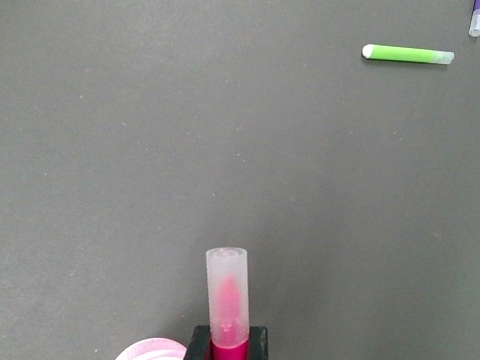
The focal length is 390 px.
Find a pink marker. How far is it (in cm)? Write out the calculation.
Pixel: (225, 261)
Endpoints: (213, 352), (246, 351)
Size in pixels = √((246 - 213)² + (352 - 351)²) = 33 px
Real size ≈ 1.2 cm
Distance from the camera = focal length · real size / size in pixels = 390 · 1.2 / 33 = 14.2 cm
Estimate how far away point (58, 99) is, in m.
0.35
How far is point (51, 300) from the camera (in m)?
0.32
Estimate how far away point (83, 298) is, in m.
0.33
